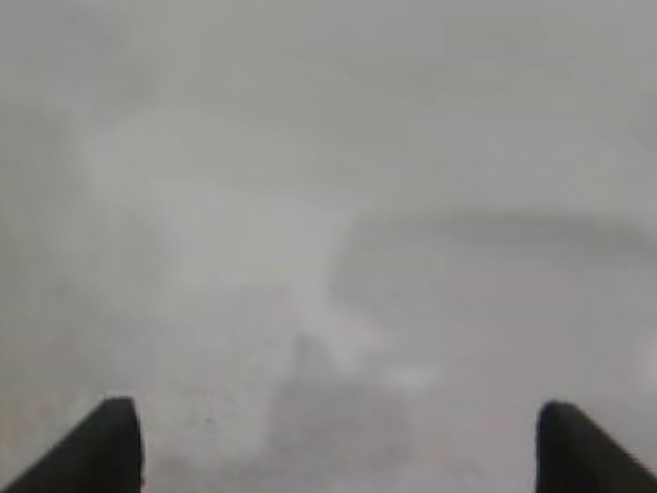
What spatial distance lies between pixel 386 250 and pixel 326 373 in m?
0.04

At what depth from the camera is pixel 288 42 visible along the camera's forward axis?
0.27m

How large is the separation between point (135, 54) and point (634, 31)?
14.4 cm

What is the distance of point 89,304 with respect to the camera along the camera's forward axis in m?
0.27

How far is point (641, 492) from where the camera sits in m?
0.10

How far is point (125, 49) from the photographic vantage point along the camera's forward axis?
0.28 meters

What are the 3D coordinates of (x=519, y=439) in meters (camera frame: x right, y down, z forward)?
(0.050, 0.051, 0.242)

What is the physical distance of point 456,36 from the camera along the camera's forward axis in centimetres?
25.9

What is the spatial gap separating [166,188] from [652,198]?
0.14 m

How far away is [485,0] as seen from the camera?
259 mm

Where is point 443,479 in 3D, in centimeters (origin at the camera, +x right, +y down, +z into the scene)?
(3.0, 6.2, 24.5)

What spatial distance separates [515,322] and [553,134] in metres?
0.05

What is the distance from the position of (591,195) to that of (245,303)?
0.10m

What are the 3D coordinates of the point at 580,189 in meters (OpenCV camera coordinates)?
(0.068, -0.015, 0.247)

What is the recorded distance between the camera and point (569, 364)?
24.2cm

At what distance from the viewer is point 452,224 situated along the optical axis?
25.3cm

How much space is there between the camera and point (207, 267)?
0.27 m

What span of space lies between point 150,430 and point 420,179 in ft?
0.34
